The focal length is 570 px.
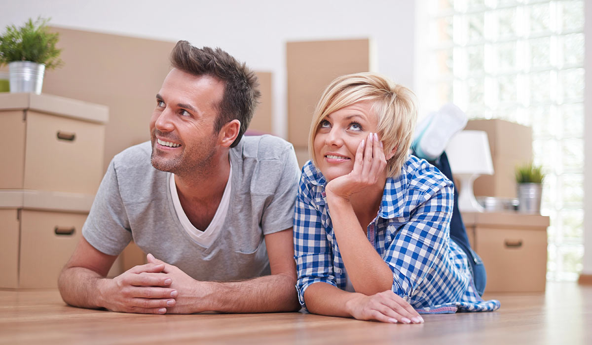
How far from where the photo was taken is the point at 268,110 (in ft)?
10.1

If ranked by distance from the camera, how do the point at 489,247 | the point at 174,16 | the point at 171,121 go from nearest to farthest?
the point at 171,121, the point at 489,247, the point at 174,16

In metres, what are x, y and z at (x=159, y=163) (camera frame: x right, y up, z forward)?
(-0.33, 0.02, 1.38)

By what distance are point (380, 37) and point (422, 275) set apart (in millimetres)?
2537

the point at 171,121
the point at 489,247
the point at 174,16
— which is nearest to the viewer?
the point at 171,121

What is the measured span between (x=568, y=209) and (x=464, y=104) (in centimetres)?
94

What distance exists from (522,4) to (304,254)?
9.95 ft

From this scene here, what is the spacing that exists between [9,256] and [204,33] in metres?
1.88

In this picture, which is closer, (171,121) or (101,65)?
(171,121)

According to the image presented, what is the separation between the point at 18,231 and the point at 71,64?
2.75 feet

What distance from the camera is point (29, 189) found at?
208 cm

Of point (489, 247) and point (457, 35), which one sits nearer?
point (489, 247)

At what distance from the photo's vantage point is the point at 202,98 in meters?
1.41

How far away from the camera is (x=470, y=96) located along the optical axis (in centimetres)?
386

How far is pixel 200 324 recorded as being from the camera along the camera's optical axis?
3.52 ft

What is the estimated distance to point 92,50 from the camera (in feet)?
8.38

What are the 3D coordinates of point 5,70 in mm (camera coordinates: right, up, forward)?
(-1309, 459, 2582)

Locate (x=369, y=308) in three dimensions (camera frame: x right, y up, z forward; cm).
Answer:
(15, -27, 115)

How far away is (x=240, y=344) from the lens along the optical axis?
0.85m

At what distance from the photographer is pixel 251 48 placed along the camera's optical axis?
3.48m

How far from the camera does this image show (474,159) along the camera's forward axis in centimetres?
268

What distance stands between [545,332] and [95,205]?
1112mm
